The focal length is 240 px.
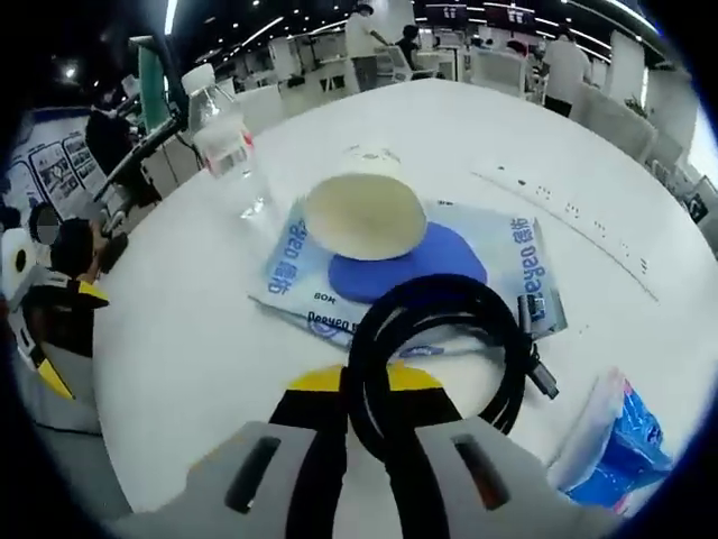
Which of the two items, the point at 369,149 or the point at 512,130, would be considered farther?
the point at 512,130

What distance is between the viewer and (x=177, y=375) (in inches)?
5.53

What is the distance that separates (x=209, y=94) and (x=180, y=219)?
227 mm

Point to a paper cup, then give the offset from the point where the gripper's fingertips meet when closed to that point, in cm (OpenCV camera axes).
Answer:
(365, 212), offset (-1.0, -8.6, 0.7)

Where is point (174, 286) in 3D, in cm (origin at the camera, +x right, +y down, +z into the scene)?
(-21.0, 2.3, 20.2)

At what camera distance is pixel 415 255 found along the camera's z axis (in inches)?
6.40

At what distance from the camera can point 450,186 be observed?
0.226m

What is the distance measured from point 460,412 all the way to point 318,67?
18.763 feet

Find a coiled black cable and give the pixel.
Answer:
(431, 337)

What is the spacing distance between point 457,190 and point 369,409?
21.2 centimetres

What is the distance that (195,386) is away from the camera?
0.134 metres

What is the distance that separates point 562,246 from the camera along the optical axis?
0.530 feet

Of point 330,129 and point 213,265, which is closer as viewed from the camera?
point 213,265

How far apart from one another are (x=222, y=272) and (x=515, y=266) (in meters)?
0.250

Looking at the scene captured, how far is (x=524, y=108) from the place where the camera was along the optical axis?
0.412m

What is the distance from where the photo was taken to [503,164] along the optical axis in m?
0.245

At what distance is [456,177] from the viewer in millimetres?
234

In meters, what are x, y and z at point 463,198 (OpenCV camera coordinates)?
(0.099, -0.067, 0.213)

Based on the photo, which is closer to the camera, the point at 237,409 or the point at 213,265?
the point at 237,409
